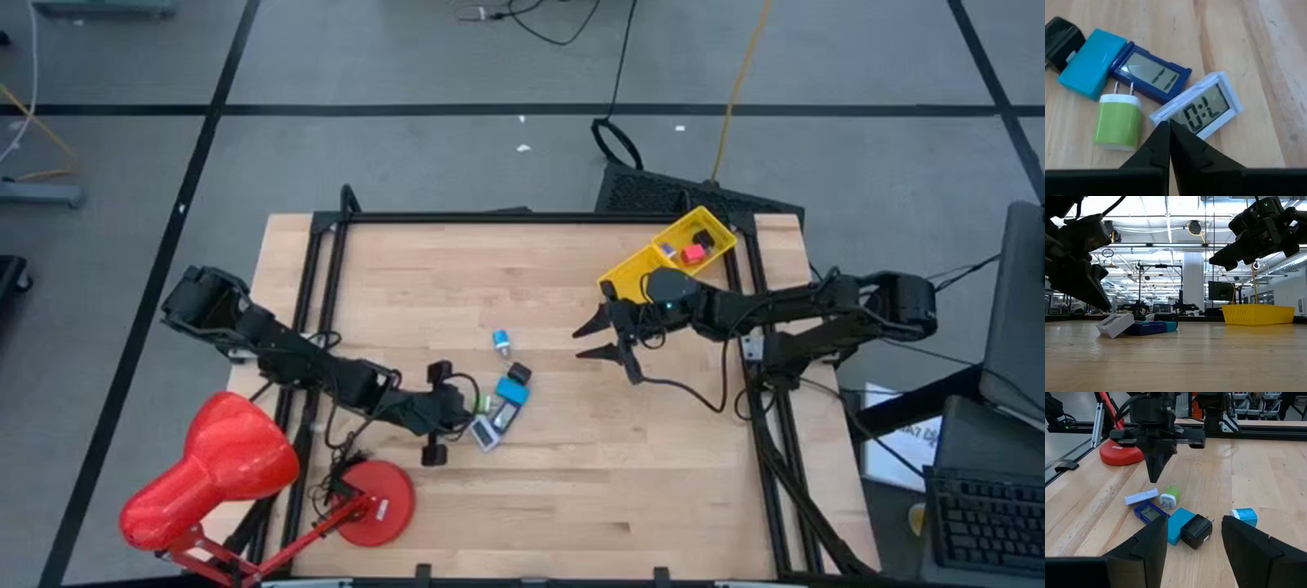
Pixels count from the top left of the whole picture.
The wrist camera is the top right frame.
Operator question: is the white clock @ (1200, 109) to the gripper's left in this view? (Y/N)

N

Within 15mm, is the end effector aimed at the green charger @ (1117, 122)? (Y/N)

N

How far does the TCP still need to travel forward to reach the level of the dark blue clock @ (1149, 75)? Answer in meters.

0.058m

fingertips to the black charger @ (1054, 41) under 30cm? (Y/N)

Y

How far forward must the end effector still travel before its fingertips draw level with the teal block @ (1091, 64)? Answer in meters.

0.065m

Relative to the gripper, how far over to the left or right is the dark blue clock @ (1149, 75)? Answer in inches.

0.4in to the left

